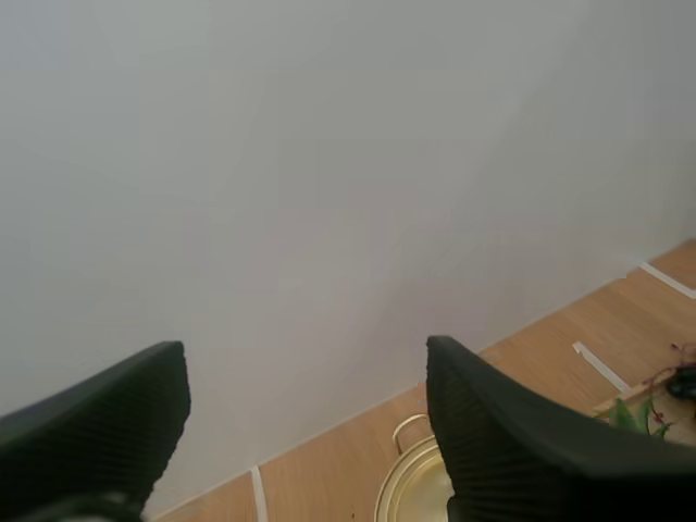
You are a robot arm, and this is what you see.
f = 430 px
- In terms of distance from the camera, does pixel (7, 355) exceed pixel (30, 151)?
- Yep.
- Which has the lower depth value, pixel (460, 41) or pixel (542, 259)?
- Pixel (460, 41).
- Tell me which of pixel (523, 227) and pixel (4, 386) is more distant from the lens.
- Pixel (523, 227).
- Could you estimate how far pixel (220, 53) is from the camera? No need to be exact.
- Around 0.30 m.
